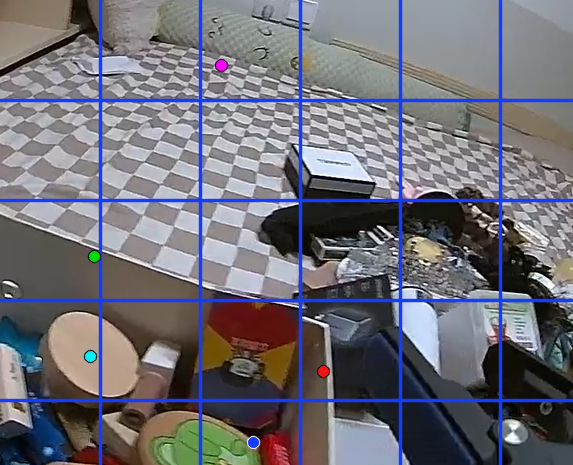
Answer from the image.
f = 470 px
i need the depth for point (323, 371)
28.5cm.

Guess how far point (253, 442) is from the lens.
28.6cm.

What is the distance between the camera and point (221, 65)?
106.3cm.

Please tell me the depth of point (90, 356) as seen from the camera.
27.0cm.

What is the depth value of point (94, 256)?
29.0cm.

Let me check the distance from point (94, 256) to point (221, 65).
87.8cm.

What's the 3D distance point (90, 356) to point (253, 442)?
12.0cm.

